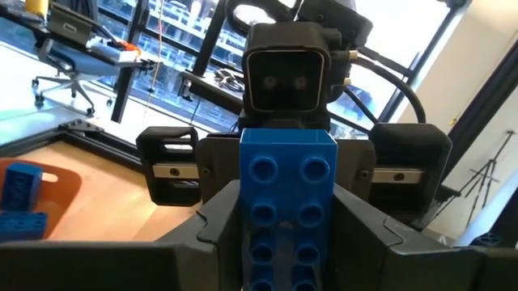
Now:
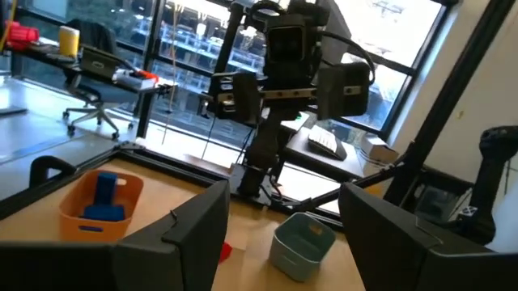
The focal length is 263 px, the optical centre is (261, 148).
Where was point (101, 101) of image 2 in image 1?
[76, 71]
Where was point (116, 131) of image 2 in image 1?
[91, 106]
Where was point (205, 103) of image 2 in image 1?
[189, 84]
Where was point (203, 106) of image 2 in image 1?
[186, 86]
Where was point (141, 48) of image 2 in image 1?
[127, 19]
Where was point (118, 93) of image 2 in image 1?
[94, 63]
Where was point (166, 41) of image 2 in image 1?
[154, 13]
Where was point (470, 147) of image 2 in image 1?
hidden
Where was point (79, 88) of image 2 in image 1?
[51, 54]
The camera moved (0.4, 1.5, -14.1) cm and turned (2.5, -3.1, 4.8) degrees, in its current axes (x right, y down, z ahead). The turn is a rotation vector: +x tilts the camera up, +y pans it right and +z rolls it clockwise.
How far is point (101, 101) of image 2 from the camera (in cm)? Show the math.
In image 1: (76, 71)
Lens distortion: small
With the camera's turn undone = (76, 71) rotated by (-2.5, 3.1, -4.8) degrees = (93, 100)
Disparity in x = 93 - 101 = -8 px, too small to triangulate
Depth ~ 275.8 cm
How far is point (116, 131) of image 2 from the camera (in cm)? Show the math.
In image 1: (91, 106)
Lens distortion: small
With the camera's turn undone = (91, 106) rotated by (-2.5, 3.1, -4.8) degrees = (109, 132)
Disparity in x = 109 - 116 = -7 px, too small to triangulate
Depth ~ 289.4 cm
